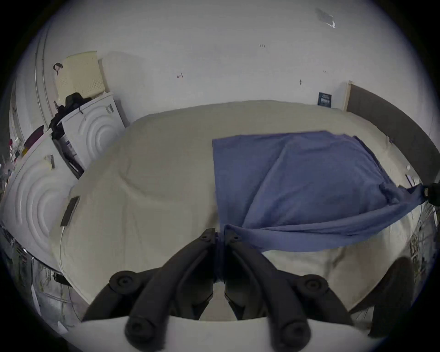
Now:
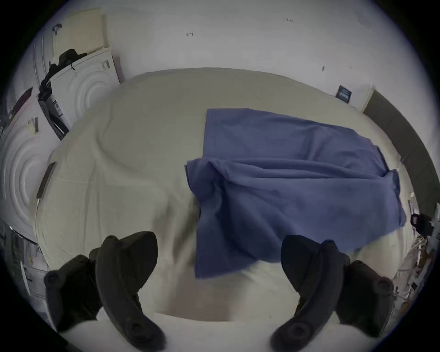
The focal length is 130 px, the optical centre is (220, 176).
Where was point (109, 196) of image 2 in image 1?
[146, 216]
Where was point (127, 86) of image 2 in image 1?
[134, 129]
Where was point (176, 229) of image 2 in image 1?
[200, 228]
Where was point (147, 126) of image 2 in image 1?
[165, 164]
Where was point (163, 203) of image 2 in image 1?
[189, 214]
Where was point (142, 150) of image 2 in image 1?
[166, 182]
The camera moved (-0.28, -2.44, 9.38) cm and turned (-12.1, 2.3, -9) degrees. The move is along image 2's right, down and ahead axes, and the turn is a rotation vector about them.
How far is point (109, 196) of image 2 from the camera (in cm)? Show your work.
In image 1: (146, 216)
Lens distortion: too large to triangulate
Depth ≈ 15.7 cm
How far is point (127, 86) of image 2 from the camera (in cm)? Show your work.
In image 1: (134, 129)
Lens distortion: too large to triangulate
Depth ≈ 49.1 cm
